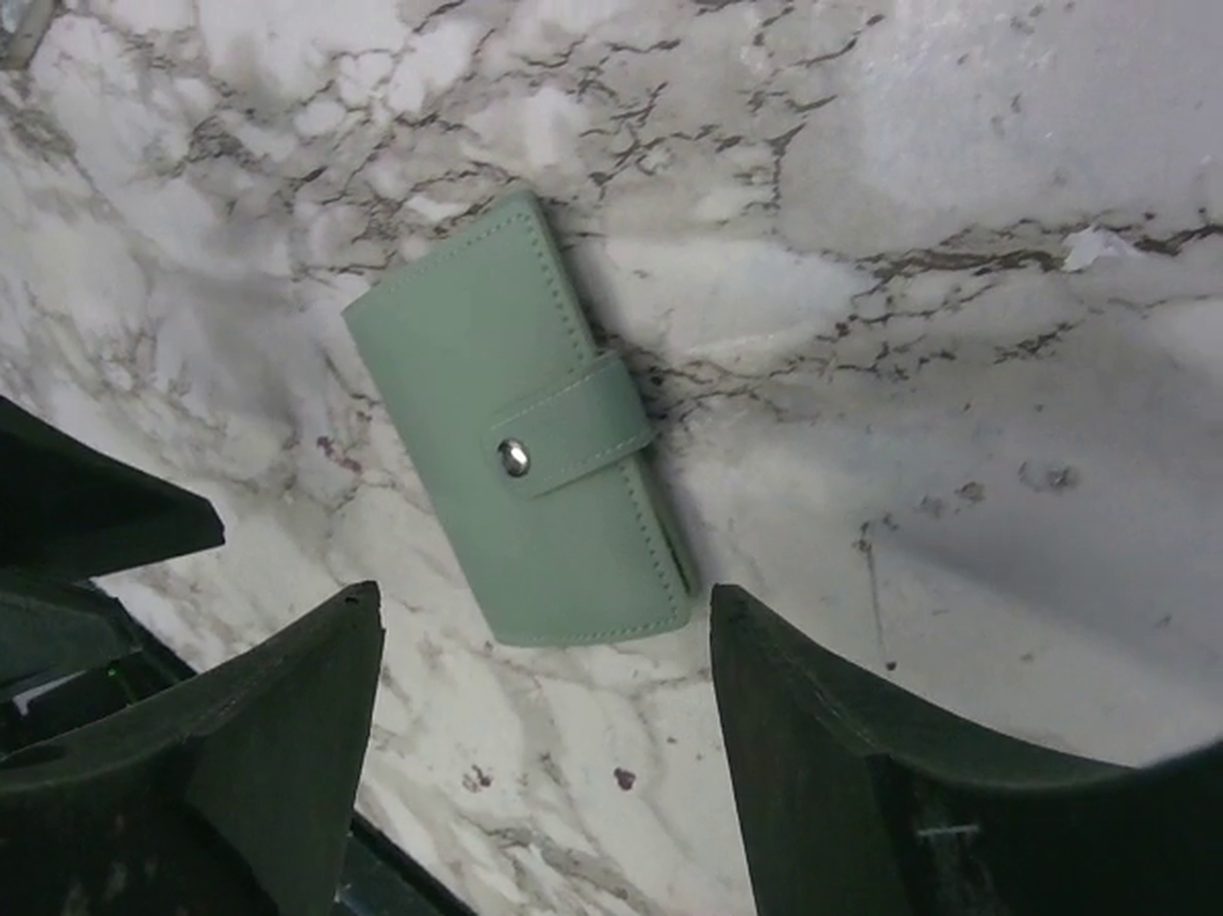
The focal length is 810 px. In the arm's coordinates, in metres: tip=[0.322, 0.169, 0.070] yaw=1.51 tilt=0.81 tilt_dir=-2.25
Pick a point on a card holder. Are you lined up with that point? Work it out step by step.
Card holder: at (524, 430)
Spot straight below the gripper: (702, 502)
Offset right in the picture ≈ -0.037 m
Offset up in the picture ≈ 0.015 m
Picture right, in the arm's axes = (cos(yaw), sin(yaw)) = (cos(1.51), sin(1.51)) = (0.061, 0.998)
Picture up, in the arm's axes = (-sin(yaw), cos(yaw)) = (-0.998, 0.061)
Move = offset right · picture right + offset up · picture up = -0.037 · (0.061, 0.998) + 0.015 · (-0.998, 0.061) = (-0.017, -0.036) m
Target = tip + move = (0.322, 0.169) + (-0.017, -0.036) = (0.305, 0.133) m
Distance to move = √((-0.017)² + (-0.036)²) = 0.040 m
Lined up (within 0.02 m)? 0.040 ≥ 0.02, so no
